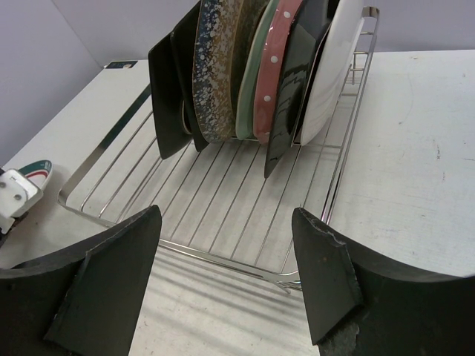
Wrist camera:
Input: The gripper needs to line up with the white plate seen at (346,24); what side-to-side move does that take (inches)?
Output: right 4.3in
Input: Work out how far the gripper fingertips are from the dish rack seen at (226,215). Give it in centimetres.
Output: 24.9cm
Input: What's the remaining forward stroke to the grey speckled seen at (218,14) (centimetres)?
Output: 19.2cm
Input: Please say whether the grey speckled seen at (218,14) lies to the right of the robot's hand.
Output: no
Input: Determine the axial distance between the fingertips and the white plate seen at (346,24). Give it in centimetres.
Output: 21.0cm
